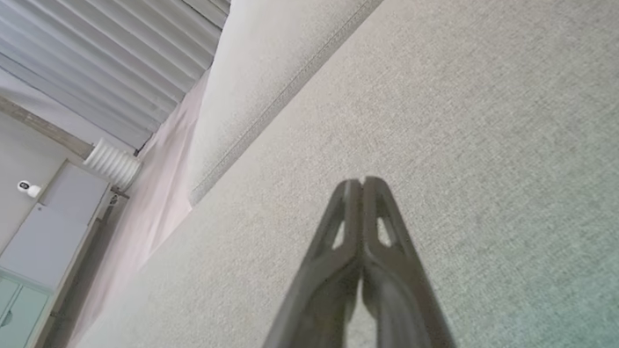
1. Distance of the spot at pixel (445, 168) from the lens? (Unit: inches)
I'd say 7.6 in.
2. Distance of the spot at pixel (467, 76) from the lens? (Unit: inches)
I'd say 8.4 in.
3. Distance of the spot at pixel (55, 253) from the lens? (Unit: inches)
I'd say 104.3 in.
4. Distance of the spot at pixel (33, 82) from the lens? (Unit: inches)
I'd say 157.1 in.
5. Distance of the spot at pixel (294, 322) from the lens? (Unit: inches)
I'd say 2.7 in.
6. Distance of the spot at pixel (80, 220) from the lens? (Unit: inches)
I'd say 115.3 in.
